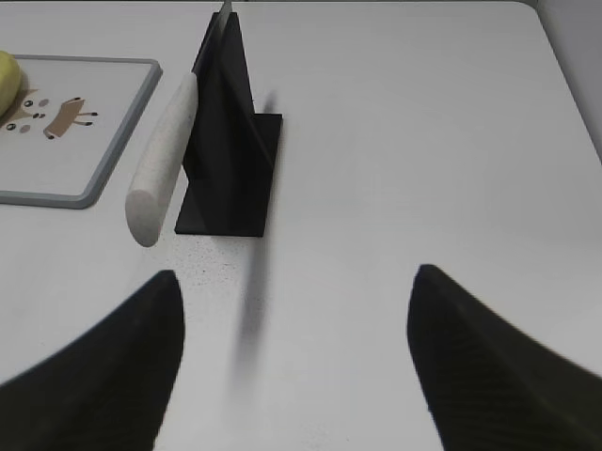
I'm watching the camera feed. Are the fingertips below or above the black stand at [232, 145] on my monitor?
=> below
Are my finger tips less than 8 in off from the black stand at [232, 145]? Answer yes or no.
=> no
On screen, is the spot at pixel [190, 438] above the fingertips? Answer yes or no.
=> no
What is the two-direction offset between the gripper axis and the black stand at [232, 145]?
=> left: 2.0 in / down: 1.6 in
